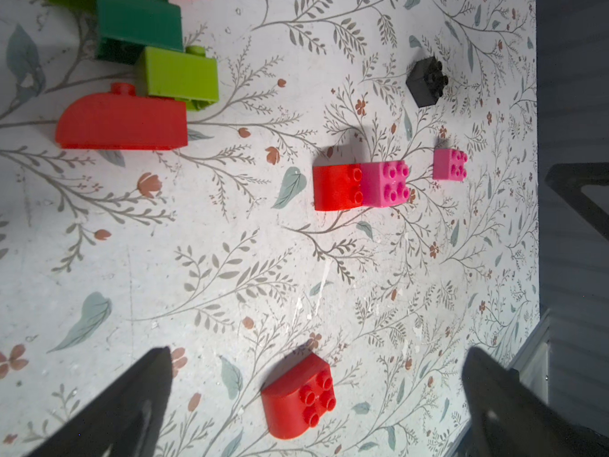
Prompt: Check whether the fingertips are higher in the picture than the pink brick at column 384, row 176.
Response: No.

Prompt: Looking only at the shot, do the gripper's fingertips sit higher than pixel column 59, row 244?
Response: No.

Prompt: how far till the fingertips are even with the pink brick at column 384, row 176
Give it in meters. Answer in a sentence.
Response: Measured along the approach axis, the fingertips are short of the pink brick at column 384, row 176 by 0.140 meters.

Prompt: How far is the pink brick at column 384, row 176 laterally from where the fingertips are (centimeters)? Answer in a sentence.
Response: Relative to the jaws, the side-to-side position of the pink brick at column 384, row 176 is 5.2 centimeters to the right.

